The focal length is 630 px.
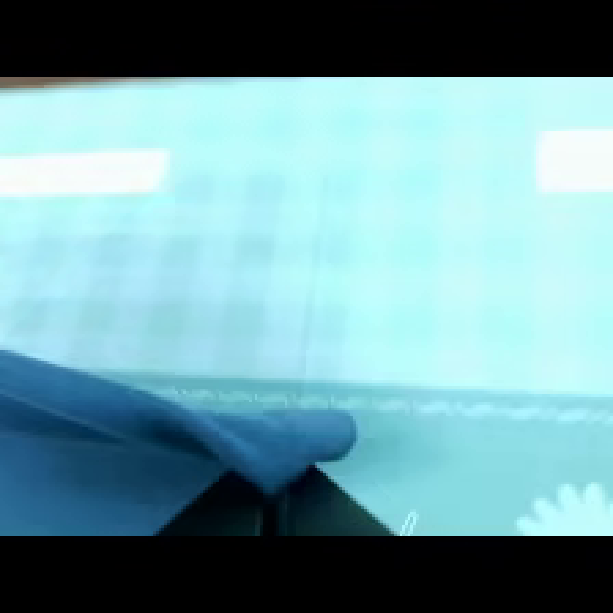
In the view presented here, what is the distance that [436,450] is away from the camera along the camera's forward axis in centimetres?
50.2

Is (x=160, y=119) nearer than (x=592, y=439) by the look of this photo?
No

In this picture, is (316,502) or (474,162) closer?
(316,502)

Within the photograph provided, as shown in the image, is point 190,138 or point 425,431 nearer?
point 425,431

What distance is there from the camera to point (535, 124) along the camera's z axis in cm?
60.7

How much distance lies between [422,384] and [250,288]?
0.613 feet

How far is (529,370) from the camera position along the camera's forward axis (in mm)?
508

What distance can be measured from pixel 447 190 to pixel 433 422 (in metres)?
0.232

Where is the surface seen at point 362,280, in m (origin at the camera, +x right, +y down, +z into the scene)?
(0.089, -0.055, 0.578)

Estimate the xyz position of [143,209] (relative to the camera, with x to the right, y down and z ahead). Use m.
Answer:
(-0.132, -0.142, 0.677)

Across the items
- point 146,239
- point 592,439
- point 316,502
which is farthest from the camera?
point 146,239

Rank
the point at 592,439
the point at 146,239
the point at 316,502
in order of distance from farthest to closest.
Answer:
the point at 146,239 > the point at 592,439 > the point at 316,502

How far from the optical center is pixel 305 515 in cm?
14.4

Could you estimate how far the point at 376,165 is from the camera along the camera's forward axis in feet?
2.070

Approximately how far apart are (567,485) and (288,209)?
0.355 meters

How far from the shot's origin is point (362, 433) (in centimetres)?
52.0

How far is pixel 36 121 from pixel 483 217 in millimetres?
536

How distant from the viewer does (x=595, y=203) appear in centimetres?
55.9

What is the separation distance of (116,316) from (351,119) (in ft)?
1.050

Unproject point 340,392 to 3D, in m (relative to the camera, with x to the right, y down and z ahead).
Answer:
(0.064, 0.045, 0.541)

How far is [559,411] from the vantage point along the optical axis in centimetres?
49.0

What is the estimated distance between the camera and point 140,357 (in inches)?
23.78

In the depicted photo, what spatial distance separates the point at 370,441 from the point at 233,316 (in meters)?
0.177
